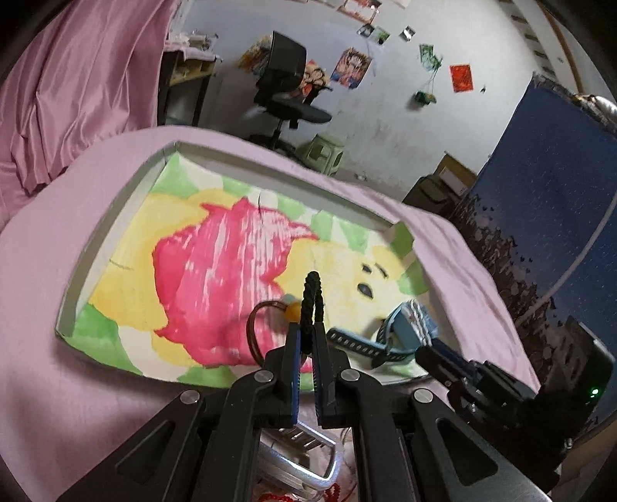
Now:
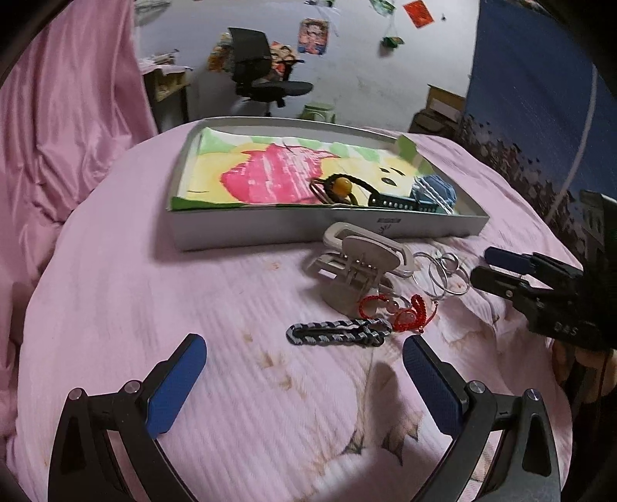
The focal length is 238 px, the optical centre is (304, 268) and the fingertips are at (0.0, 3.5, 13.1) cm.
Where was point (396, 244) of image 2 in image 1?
[331, 439]
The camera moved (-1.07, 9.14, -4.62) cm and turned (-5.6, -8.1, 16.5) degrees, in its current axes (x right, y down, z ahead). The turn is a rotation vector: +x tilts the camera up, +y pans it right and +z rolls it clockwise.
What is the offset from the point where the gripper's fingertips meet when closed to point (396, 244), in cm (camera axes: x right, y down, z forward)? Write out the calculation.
Match in image 1: (331, 439)
Lens distortion: too large to triangulate
Depth by eye ≈ 15.9 cm
Right of the camera ≈ 6.5 cm
Down from the camera ≈ -1.7 cm
Offset = (right, down, depth) - fingertips = (6.5, -1.7, 15.9) - (0.0, 3.5, 13.1) = (6.5, -5.2, 2.8) cm
Would the fingertips close on that exact spot? no
